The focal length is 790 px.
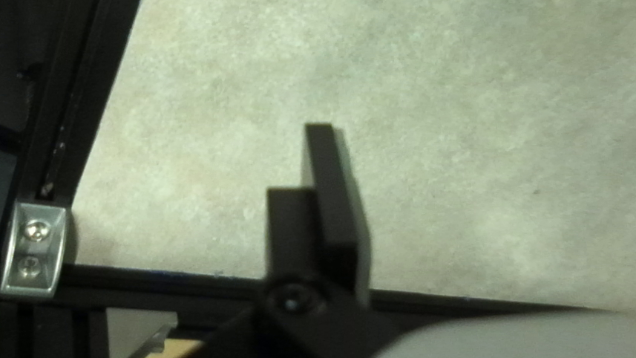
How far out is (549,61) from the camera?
0.965 feet

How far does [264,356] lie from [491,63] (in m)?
0.205

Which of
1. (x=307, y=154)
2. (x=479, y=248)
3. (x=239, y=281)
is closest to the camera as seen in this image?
(x=307, y=154)

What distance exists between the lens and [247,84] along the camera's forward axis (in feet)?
0.865

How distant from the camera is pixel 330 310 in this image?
10.6cm

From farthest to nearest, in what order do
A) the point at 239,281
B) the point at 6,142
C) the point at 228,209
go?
the point at 6,142, the point at 239,281, the point at 228,209

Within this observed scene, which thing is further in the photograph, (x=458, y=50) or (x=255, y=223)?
(x=255, y=223)

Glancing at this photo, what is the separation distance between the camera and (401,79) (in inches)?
11.05

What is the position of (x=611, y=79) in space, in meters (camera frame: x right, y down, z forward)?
(0.109, -0.038, 0.309)

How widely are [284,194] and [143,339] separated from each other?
174 mm

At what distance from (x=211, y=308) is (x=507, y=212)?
133 mm

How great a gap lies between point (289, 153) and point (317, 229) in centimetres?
17.3

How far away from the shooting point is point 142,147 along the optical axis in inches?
10.64

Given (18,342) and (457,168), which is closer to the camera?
(18,342)

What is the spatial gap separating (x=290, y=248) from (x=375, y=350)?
3.8 centimetres

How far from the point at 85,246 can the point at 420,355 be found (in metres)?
0.236

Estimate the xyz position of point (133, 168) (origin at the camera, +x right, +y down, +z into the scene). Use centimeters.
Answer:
(-6.5, -0.4, 27.6)

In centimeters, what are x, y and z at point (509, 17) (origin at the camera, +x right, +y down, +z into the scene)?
(6.4, -5.5, 27.4)

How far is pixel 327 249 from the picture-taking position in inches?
4.44

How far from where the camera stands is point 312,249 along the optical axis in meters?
0.122

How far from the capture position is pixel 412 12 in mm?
261

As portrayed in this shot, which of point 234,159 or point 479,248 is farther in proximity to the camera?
point 479,248

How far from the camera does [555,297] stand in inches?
16.10
